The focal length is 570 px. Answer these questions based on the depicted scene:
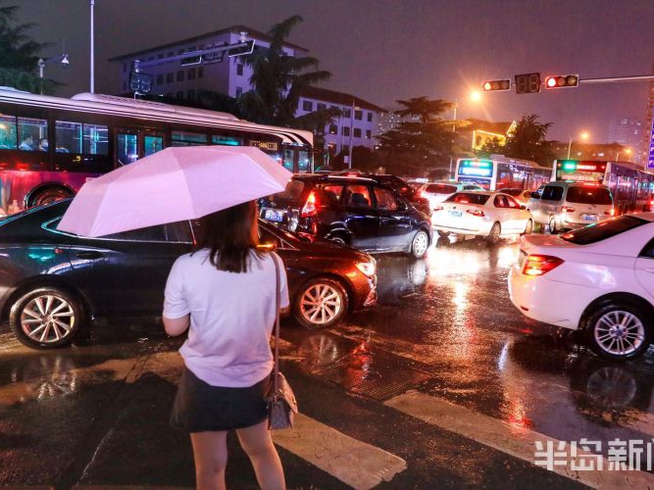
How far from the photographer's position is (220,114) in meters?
19.0

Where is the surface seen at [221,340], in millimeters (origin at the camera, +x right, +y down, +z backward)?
(-453, 409, -2435)

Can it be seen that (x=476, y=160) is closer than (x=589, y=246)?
No

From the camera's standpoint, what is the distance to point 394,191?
41.4 ft

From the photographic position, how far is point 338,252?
727 centimetres

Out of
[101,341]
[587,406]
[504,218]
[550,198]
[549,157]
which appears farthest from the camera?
[549,157]

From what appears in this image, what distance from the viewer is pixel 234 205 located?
2.42 m

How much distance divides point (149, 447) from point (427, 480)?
1.92 m

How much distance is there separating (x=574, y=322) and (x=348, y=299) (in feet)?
8.74

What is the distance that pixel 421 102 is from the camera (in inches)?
2061

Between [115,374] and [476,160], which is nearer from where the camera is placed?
[115,374]

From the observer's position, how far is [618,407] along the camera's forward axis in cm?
514

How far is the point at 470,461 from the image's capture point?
3.96 meters

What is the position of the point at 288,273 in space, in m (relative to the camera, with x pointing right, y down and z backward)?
(-0.46, 0.35, -6.84)

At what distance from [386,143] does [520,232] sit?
1490 inches

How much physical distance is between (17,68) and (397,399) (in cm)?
3507

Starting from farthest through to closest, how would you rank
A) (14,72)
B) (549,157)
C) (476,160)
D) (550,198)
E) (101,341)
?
(549,157)
(476,160)
(14,72)
(550,198)
(101,341)

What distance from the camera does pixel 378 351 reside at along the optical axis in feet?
21.0

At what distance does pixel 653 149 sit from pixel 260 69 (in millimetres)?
25110

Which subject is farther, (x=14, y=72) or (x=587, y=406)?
(x=14, y=72)

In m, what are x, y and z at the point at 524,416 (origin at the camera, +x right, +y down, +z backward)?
(1.66, 1.44, -4.79)

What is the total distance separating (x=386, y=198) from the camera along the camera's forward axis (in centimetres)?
1236

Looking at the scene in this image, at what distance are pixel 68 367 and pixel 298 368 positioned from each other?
2.22 m
